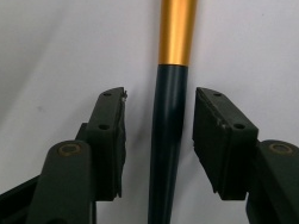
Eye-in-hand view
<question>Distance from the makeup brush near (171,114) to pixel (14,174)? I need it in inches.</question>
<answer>About 3 inches.</answer>
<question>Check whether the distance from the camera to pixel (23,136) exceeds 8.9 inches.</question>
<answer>no</answer>
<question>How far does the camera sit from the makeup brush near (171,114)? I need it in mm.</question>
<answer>Somewhere near 94 millimeters.</answer>
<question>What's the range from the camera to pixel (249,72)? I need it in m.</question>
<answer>Approximately 0.11 meters.</answer>
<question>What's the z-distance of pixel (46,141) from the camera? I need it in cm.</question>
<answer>About 11 centimeters.</answer>
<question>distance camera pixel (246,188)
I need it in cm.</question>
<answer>Maybe 8 centimeters.</answer>
